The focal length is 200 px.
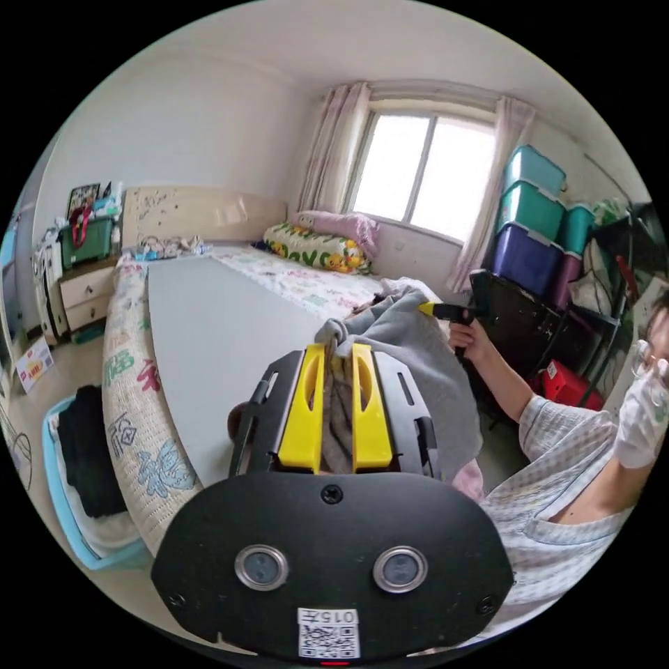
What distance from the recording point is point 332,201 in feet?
6.953

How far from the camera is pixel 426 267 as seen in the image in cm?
186.3

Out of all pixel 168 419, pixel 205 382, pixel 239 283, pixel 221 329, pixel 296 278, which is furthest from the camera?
pixel 296 278

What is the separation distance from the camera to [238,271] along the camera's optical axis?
1070 mm

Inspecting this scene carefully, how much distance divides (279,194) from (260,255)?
148.8 centimetres

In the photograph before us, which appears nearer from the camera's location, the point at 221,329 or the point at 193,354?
the point at 193,354

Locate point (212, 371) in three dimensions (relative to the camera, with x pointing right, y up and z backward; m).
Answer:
(-0.260, -0.064, -0.358)

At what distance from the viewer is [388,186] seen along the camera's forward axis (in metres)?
1.979

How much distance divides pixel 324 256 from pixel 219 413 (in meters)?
1.632

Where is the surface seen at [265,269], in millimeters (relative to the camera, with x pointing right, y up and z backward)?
(-487, 496, -1249)

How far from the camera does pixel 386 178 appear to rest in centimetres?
195.2

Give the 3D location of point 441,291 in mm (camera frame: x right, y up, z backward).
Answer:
(1098, 516, -1832)

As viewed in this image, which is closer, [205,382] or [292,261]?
[205,382]

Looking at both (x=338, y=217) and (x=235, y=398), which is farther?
(x=338, y=217)

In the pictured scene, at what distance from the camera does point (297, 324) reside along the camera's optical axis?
2.069 feet

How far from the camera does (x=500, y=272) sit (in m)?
1.020

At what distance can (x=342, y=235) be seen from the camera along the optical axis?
172.9cm

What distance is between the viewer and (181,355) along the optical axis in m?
0.367

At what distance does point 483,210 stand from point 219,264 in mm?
2249

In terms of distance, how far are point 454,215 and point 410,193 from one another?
2.010ft

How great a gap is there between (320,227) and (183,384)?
6.483ft

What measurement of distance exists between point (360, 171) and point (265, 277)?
230.6cm

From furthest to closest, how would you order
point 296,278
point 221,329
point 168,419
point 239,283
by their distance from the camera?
point 296,278, point 239,283, point 221,329, point 168,419
